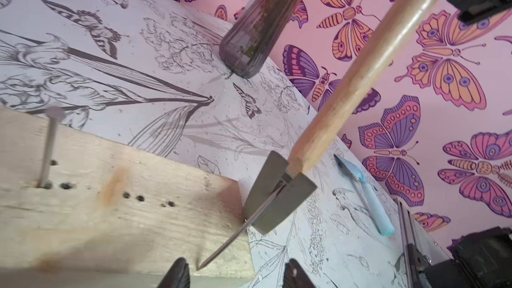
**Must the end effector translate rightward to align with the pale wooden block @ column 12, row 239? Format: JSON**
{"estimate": false}

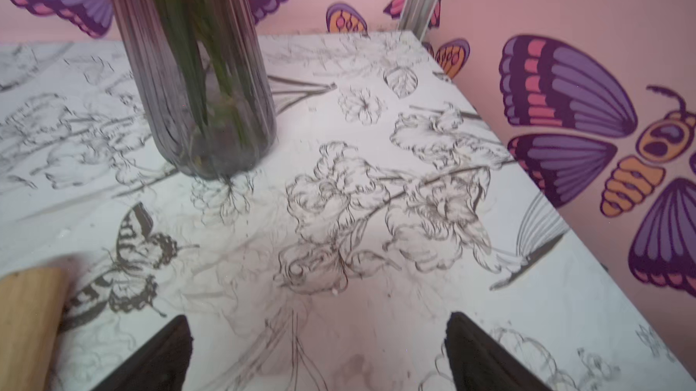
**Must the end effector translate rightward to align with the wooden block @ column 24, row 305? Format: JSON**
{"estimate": false}

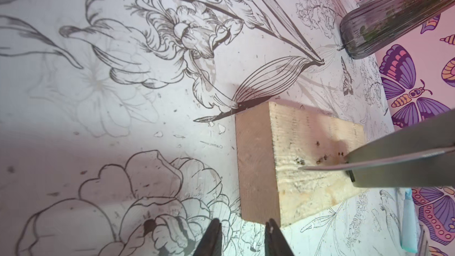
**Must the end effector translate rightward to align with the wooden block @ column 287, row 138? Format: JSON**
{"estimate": true}

